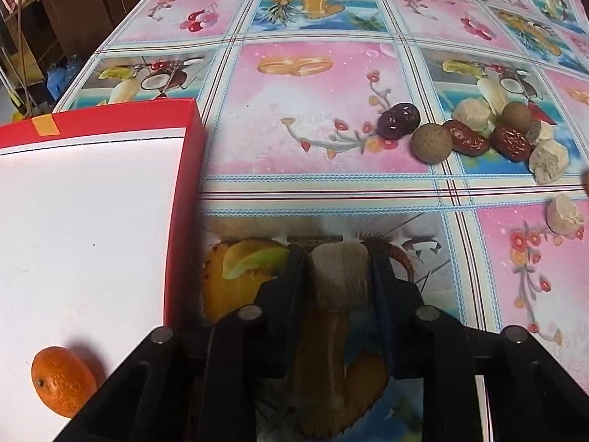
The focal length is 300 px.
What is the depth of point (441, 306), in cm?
11.9
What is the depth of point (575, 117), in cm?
20.6
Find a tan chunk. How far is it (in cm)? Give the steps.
Pixel: (340, 280)
Opposite edges: (336, 242), (347, 310)
Span in the image = sqrt((347 - 336)^2 + (310 - 242)^2) = 69 px
True span ≈ 2.8 cm
Distance = focal length * true span / span in the image = 300 * 2.8 / 69 = 12.2 cm
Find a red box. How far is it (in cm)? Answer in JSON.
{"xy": [187, 162], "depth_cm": 12.4}
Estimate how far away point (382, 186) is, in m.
0.153
